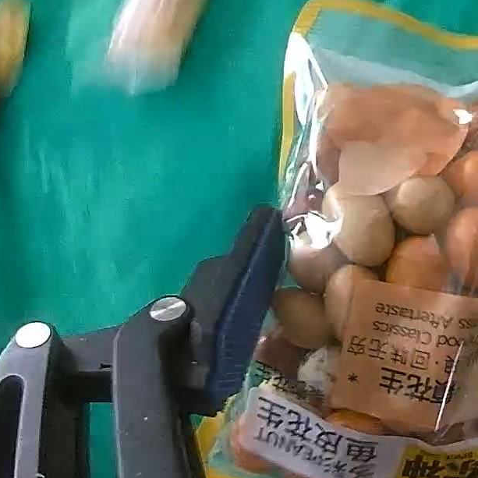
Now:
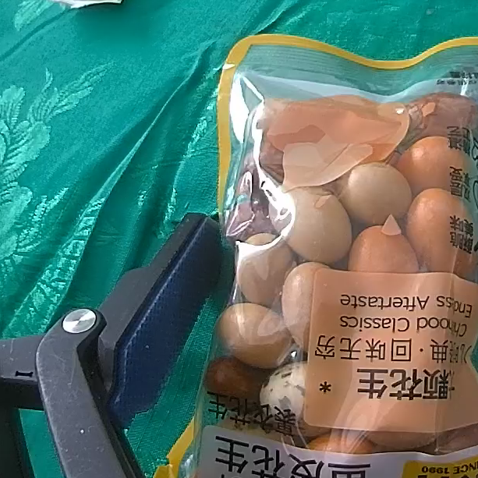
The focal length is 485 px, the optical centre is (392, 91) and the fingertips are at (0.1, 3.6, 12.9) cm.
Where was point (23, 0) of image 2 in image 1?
[77, 55]
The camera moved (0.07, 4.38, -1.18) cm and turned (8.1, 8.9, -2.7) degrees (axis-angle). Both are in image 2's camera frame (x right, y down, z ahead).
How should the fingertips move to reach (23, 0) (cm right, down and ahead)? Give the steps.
In image 1: (77, 55)
Lens distortion: too large to triangulate
Depth ≈ 18.2 cm
Right of the camera ≈ -18.0 cm
Down from the camera ≈ -4.4 cm
Offset = (right, down, depth) − fingertips = (-18.0, -4.4, 18.2) − (0.1, 3.6, 12.9) = (-18.1, -8.0, 5.3) cm
If I closed now, would that point be between the fingertips? no
